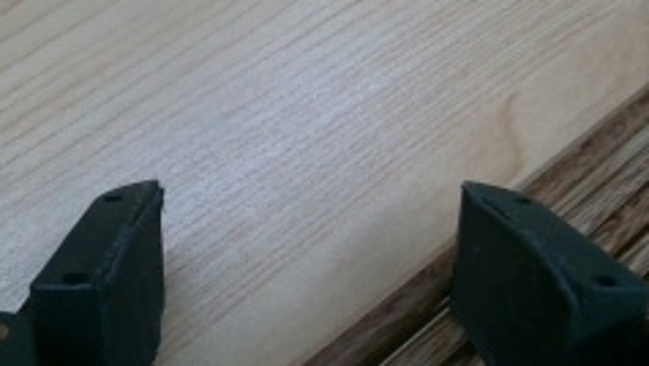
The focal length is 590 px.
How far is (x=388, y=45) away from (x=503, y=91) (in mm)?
27

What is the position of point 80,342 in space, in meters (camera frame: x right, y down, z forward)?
(-0.028, 0.018, 0.065)

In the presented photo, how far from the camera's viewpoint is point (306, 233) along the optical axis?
0.12 metres

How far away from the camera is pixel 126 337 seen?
0.07 metres

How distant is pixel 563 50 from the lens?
0.479 ft

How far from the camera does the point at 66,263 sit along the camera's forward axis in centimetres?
6.8

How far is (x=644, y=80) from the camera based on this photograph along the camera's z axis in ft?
0.48

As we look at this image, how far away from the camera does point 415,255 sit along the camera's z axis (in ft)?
0.39

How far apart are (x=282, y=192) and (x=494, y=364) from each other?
50 mm

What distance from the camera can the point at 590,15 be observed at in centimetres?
15.3

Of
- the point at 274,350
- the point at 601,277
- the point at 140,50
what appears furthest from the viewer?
the point at 140,50

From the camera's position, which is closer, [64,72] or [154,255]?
[154,255]

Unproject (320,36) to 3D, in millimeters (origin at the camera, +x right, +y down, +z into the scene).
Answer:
(-1, -33, 136)

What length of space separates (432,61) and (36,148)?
0.289 ft

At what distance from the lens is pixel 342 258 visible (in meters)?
0.11

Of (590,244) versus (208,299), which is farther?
(208,299)

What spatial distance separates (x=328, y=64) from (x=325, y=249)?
44 mm

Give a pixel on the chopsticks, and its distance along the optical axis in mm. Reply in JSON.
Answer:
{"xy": [437, 345], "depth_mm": 106}
